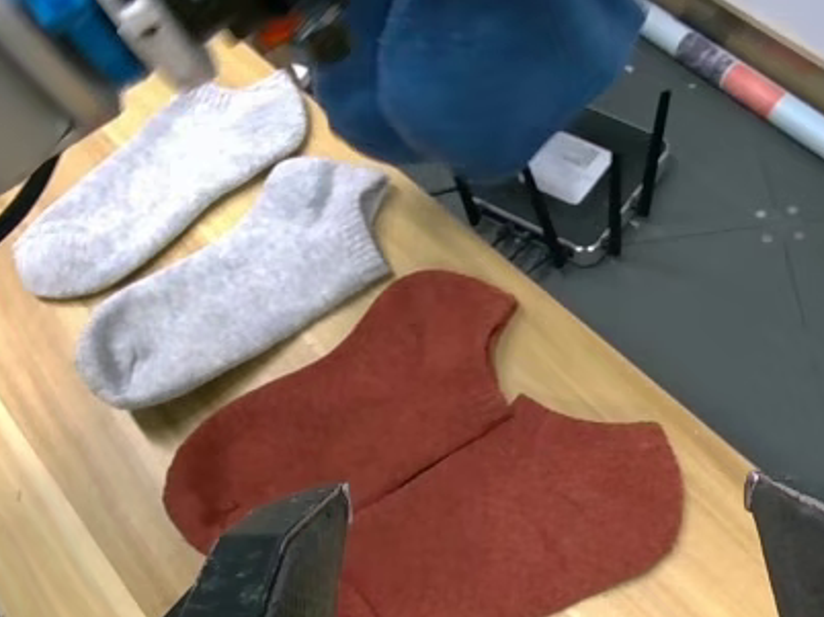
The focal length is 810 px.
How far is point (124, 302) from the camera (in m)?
0.419
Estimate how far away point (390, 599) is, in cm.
34.8
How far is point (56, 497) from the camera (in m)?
0.398
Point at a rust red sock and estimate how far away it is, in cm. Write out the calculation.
Position in the image: (406, 390)
Edge pixels: (189, 540), (513, 303)
Apparent span = √((513 - 189)² + (540 - 303)²) = 401 px
Real span ≈ 19.0 cm
Distance = focal length × real span / apparent span = 810 × 19.0 / 401 = 38.4 cm
